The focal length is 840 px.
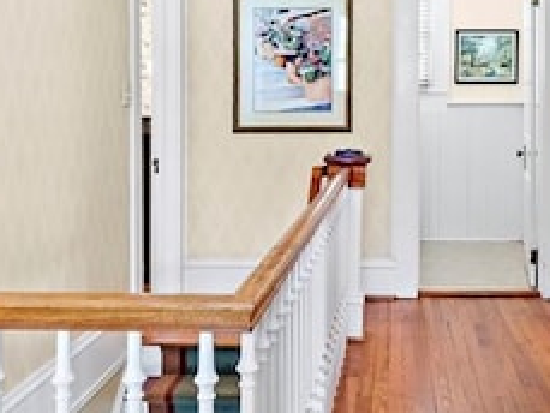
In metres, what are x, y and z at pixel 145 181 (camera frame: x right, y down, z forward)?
(-0.84, -0.18, 5.64)

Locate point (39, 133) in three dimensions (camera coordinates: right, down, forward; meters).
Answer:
(-0.86, -0.28, 3.18)

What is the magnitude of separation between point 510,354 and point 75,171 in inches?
91.7

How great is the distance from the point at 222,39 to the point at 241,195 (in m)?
1.02

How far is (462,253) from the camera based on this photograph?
693 cm

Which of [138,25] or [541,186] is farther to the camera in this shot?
[541,186]

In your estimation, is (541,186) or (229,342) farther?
(541,186)

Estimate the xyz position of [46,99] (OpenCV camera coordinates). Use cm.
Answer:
(-86, -41, 323)

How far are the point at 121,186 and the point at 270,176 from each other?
4.97ft

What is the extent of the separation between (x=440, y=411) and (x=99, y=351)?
1487 millimetres

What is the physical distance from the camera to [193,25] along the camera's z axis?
534 centimetres

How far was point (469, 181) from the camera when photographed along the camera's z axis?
24.1ft

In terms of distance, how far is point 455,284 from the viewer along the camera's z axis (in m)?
5.81

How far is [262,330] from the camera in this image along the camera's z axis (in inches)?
70.4

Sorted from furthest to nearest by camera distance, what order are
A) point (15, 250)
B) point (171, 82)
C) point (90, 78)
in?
point (171, 82), point (90, 78), point (15, 250)

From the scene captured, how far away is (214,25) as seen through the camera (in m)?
5.34

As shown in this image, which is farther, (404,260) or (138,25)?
(404,260)

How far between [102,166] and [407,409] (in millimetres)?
1704

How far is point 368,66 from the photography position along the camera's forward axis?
529 centimetres

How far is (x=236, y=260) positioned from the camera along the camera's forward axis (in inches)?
218

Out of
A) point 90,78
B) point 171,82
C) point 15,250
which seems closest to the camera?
point 15,250

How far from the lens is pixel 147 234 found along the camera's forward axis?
18.7ft

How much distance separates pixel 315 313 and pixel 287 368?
0.59 metres
